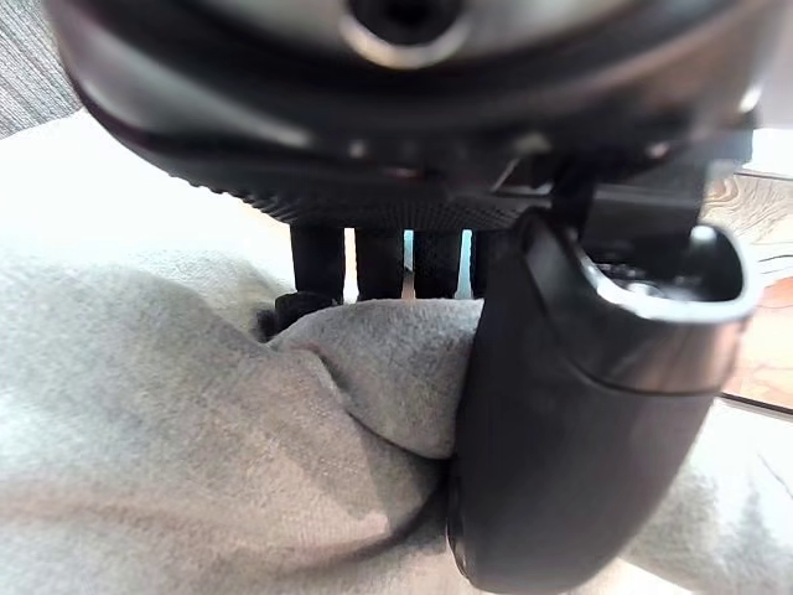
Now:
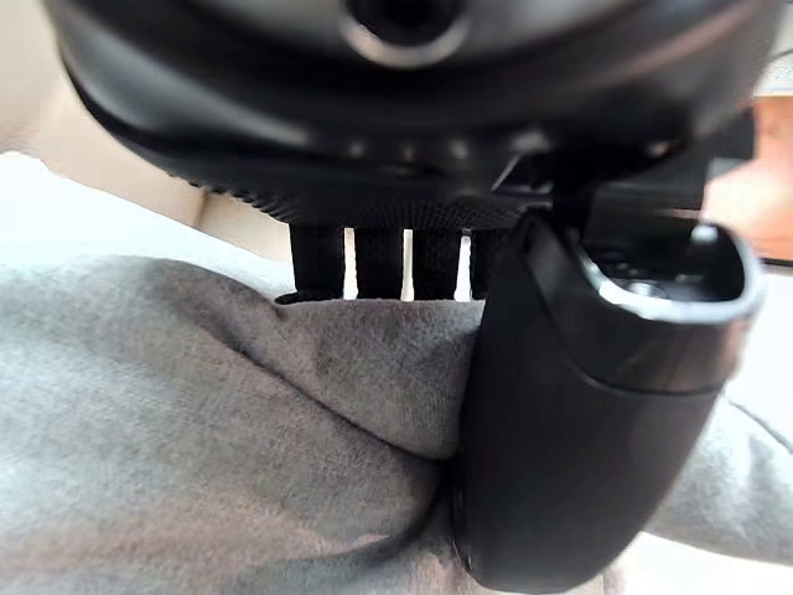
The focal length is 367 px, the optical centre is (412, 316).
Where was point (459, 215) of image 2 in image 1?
on the gripper
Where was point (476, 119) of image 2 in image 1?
on the gripper
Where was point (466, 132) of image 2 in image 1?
on the gripper
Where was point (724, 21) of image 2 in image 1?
on the gripper
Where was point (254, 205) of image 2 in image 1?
on the gripper
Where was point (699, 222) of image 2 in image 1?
on the gripper
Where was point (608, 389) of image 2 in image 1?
on the gripper
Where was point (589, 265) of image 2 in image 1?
on the gripper
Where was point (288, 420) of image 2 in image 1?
moved
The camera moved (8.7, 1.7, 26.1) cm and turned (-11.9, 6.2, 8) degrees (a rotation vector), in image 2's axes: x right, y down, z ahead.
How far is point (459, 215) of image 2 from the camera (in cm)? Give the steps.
Match in image 1: it moves with the camera, so can't triangulate
Depth ~ 7.0 cm
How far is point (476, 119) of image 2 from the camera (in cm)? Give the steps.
Match in image 1: it moves with the camera, so can't triangulate
Depth ~ 4.5 cm
